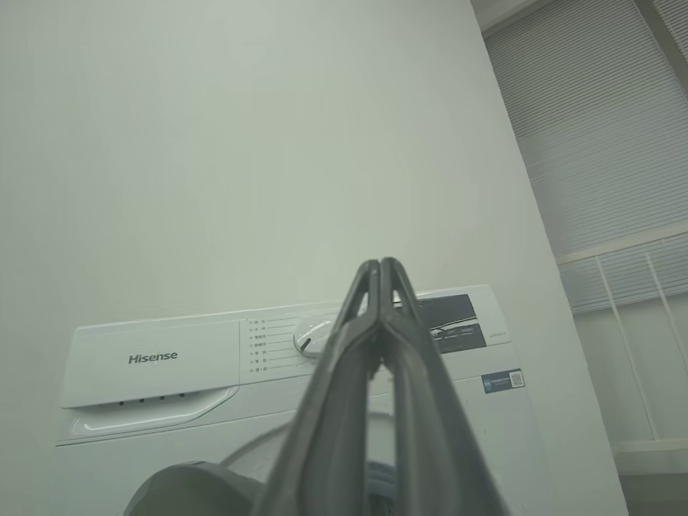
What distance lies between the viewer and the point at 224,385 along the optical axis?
459 mm

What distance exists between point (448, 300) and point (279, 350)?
0.27 metres

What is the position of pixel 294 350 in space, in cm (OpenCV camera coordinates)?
(-6.5, 12.5, 48.7)

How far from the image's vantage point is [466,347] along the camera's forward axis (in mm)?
524

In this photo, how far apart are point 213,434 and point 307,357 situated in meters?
0.14

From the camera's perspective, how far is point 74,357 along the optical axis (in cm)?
44.5

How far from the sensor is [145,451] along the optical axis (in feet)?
1.39

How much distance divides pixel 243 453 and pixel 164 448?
0.09m

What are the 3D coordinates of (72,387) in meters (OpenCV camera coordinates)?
(-0.311, 0.148, 0.432)

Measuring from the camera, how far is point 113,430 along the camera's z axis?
1.396ft

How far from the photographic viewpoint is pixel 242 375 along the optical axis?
0.47 m

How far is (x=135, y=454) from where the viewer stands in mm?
421

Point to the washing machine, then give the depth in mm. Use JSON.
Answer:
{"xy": [160, 359], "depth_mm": 460}

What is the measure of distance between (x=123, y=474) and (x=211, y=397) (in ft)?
0.38

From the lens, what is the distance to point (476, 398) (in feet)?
1.64
